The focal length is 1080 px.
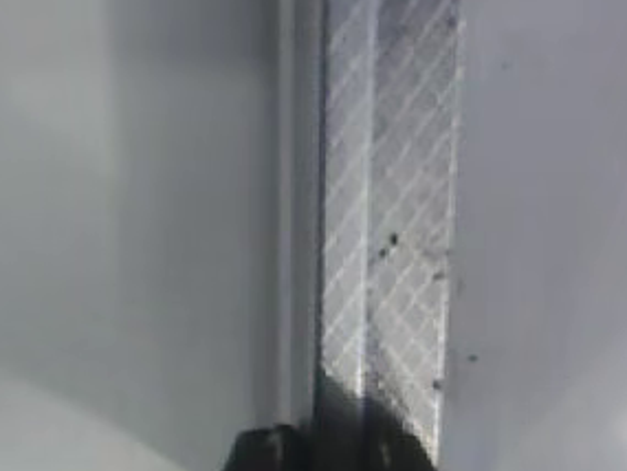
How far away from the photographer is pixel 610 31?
0.356ft

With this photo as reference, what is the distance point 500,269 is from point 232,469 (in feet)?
0.11

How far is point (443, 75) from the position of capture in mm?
101

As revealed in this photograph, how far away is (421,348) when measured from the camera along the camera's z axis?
109 mm

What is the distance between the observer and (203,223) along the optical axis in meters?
0.12

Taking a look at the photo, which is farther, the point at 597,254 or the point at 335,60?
the point at 597,254

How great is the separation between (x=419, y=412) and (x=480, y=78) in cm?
3.4

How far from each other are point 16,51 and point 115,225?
0.068ft

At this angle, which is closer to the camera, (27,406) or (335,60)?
(335,60)

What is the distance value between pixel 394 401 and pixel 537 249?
23mm

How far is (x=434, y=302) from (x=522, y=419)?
23 mm

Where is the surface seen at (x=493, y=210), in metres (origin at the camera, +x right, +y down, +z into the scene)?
(0.019, -0.003, 0.112)

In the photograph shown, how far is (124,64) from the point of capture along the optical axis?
0.358ft

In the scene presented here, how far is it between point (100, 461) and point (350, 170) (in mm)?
49

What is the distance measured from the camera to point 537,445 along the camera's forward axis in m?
0.12

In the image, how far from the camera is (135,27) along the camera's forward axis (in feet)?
0.36

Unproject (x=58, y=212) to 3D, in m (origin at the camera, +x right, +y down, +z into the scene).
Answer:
(-0.026, -0.002, 0.112)

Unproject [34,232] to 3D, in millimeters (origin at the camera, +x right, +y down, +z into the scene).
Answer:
(-29, 0, 112)

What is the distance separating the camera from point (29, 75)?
0.350 feet

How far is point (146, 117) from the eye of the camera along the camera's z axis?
11.2 centimetres
